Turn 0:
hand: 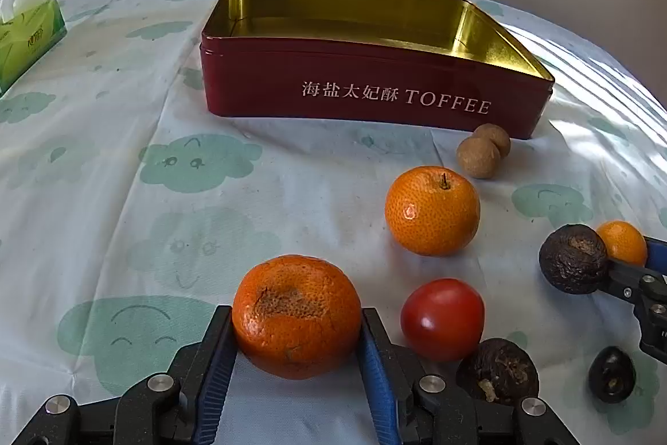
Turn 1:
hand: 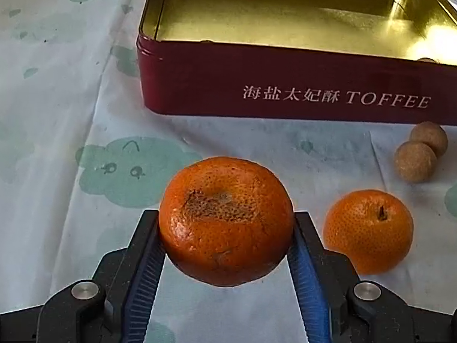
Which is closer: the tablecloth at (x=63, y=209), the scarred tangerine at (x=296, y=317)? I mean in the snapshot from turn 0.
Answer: The scarred tangerine
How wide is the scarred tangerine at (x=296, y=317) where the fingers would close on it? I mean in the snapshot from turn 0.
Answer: 39 mm
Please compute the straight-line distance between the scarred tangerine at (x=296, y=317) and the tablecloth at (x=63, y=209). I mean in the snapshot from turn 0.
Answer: 140 mm
